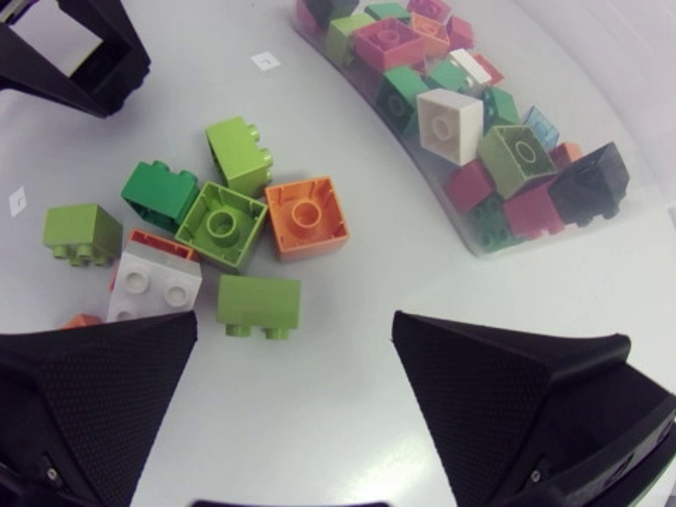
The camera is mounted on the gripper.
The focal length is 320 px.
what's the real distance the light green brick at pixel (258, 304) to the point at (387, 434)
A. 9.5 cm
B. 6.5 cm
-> A
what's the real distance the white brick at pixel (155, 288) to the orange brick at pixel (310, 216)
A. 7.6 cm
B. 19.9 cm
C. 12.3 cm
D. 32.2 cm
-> A
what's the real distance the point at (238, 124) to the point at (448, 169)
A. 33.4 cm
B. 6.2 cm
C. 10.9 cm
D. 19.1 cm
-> C
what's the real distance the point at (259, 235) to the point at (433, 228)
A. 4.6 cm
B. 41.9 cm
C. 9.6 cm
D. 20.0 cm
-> C
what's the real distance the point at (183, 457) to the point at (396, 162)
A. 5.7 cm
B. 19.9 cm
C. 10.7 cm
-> B
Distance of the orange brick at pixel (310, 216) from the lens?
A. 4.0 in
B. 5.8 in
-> B
